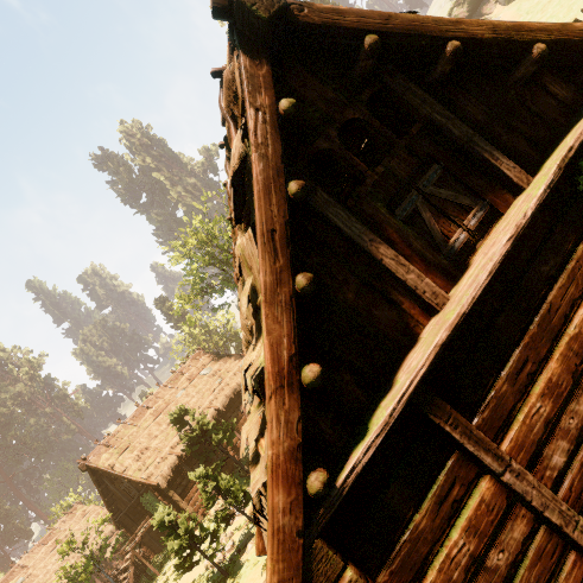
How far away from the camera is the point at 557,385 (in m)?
4.09

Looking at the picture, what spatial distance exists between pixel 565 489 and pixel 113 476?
2644 cm

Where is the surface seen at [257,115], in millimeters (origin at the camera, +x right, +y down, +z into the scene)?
(-368, -1923, 4030)

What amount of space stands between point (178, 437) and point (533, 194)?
25.8m

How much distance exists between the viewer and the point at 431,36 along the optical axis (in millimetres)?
4511

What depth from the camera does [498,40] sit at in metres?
4.64

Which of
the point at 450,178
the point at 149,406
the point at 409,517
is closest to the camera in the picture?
the point at 409,517

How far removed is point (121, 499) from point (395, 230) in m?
29.7

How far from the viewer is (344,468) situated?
3615 mm

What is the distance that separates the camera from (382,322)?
4.36 meters

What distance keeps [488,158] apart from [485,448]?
3477 millimetres

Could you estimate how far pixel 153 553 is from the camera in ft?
90.7

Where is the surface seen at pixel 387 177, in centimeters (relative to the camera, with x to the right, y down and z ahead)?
(123, -146, 471)

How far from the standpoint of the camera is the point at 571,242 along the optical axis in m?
4.46

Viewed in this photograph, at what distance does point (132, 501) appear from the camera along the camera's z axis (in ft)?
82.3

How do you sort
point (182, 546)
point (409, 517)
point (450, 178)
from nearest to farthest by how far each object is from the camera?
point (409, 517) → point (450, 178) → point (182, 546)

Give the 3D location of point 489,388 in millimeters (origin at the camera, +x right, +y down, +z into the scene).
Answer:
(2094, 1009, 4029)

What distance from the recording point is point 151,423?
27.3 m

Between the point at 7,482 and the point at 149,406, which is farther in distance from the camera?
the point at 7,482

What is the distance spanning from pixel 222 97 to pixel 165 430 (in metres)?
25.6

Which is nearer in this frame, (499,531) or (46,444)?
(499,531)

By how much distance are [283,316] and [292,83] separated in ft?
10.3
